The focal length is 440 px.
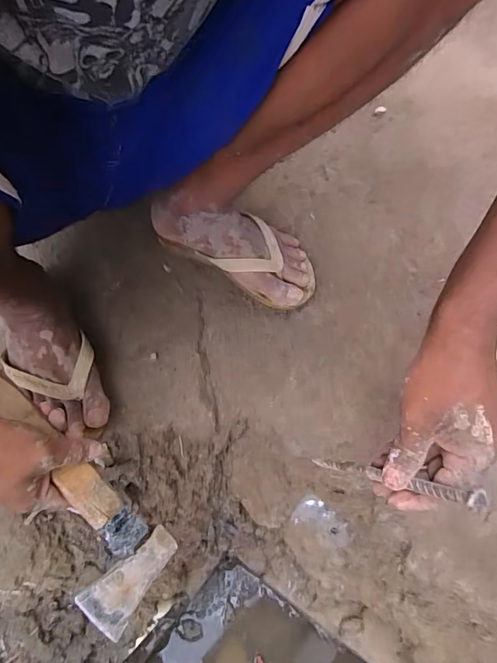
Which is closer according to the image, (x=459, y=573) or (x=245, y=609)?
(x=459, y=573)

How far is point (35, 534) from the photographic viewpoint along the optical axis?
452 mm

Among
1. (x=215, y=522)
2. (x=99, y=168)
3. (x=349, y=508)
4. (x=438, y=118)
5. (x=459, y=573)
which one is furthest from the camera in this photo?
(x=438, y=118)

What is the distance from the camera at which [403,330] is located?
0.58 m

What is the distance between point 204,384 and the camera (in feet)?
1.77

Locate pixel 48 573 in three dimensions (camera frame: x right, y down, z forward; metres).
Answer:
(-0.226, 0.274, 0.455)

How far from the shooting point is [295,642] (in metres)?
0.81

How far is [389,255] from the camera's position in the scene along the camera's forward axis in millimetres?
631

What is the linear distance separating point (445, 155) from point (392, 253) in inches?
8.00

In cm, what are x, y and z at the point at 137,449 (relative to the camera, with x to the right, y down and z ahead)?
(-13.7, 14.6, 51.6)

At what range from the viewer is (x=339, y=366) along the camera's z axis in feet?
1.82

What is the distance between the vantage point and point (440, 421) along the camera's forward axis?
1.022ft

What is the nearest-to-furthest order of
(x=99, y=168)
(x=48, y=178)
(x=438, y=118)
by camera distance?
(x=48, y=178) → (x=99, y=168) → (x=438, y=118)

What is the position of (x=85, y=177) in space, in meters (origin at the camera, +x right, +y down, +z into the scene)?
(-0.154, -0.143, 0.409)

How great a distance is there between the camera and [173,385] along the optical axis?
20.85 inches

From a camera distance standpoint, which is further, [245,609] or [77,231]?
[245,609]

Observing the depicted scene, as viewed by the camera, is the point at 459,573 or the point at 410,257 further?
the point at 410,257

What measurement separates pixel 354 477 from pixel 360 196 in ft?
1.34

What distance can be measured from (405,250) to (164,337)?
35.1 centimetres

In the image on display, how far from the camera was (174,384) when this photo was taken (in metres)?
0.53

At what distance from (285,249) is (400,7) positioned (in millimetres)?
298

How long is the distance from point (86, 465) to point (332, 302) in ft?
1.21

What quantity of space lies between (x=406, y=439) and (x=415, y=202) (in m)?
0.46
